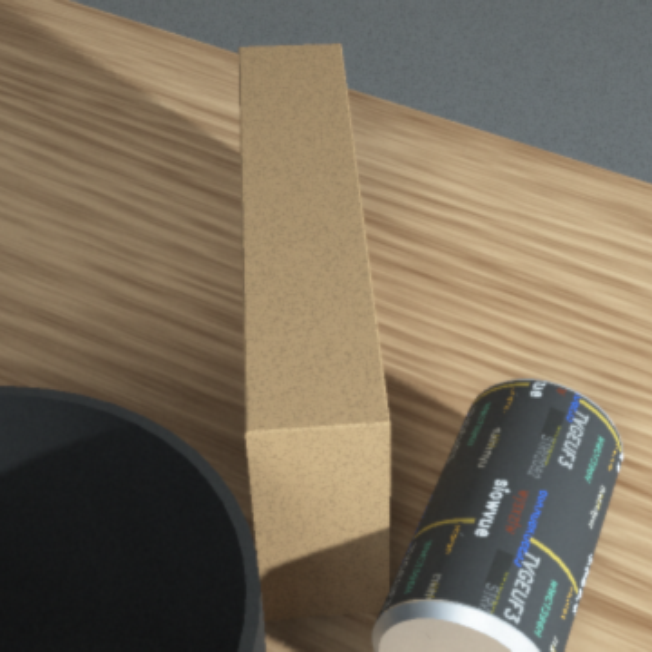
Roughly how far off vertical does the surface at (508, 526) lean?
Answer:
83 degrees
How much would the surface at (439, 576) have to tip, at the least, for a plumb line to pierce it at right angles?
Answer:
22 degrees
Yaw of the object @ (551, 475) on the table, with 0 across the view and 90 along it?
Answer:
68 degrees
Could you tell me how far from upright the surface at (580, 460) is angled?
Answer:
52 degrees
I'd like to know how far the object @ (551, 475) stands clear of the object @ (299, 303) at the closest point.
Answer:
0.6 centimetres
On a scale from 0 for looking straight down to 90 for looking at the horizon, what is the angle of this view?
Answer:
48 degrees
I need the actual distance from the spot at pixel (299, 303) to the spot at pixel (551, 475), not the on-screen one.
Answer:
11.3 centimetres
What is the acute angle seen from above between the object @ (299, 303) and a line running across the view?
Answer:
87 degrees
